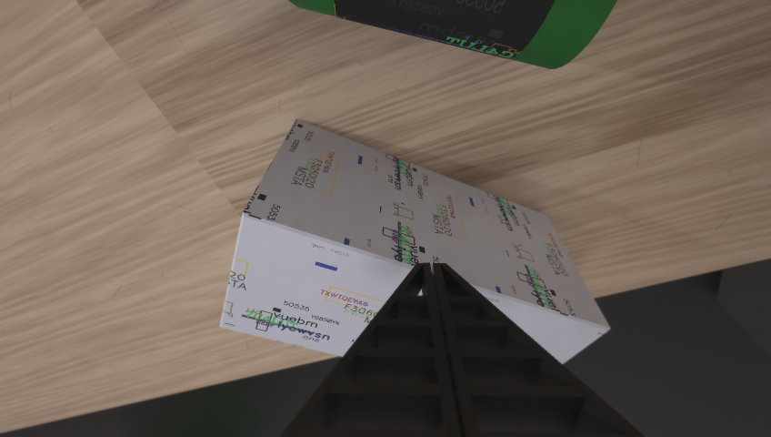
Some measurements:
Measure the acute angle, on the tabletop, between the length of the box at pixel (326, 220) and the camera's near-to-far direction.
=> 69°.
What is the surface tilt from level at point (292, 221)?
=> 90°.
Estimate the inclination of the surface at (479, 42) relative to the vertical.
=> 35°.
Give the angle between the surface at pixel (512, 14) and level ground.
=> 25°.
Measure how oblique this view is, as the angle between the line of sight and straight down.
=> 38°.
